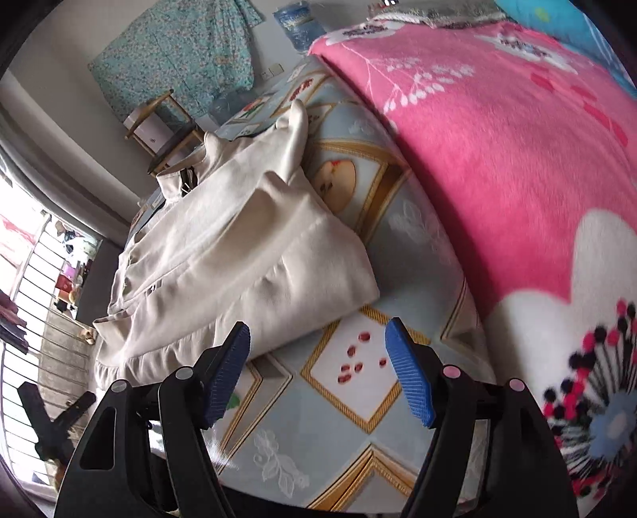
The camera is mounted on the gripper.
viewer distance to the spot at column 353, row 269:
14.6 cm
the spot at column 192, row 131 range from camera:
112.9 cm
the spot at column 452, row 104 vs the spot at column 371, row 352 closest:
the spot at column 371, row 352
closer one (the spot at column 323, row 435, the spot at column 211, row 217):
the spot at column 323, row 435
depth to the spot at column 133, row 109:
128.0 cm
